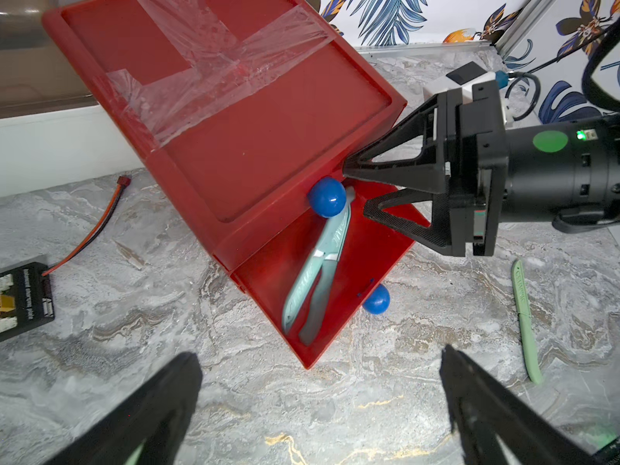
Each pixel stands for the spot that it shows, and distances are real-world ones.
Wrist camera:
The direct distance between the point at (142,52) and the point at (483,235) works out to 10.7 in.
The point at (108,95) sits 6.9 in from the camera.
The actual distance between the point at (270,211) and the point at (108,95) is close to 5.0 in.
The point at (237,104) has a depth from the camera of 7.4 in.
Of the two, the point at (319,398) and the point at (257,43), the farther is the point at (319,398).
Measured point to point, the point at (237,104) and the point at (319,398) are 12.7 in apart.
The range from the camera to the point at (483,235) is 6.9 in.
